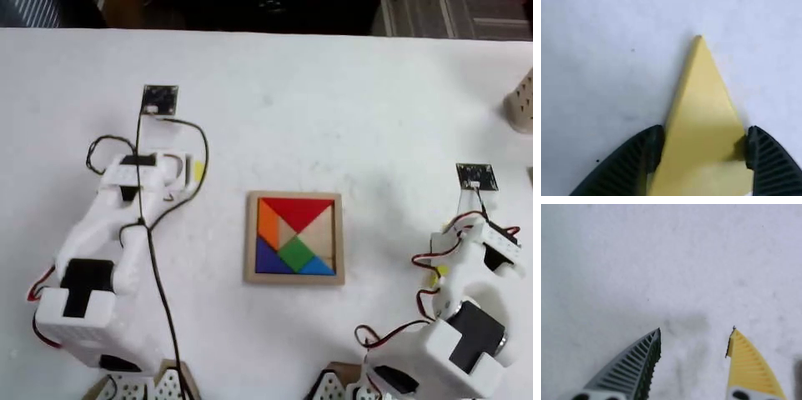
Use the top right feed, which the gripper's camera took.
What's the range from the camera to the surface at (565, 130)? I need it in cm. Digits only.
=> 12.7
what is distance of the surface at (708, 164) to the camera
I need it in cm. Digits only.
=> 12.9
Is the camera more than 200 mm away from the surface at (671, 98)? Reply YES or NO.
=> NO
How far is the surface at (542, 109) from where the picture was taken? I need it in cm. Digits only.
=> 12.4
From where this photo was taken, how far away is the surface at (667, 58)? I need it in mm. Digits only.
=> 118
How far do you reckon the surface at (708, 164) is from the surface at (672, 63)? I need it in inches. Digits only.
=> 1.9
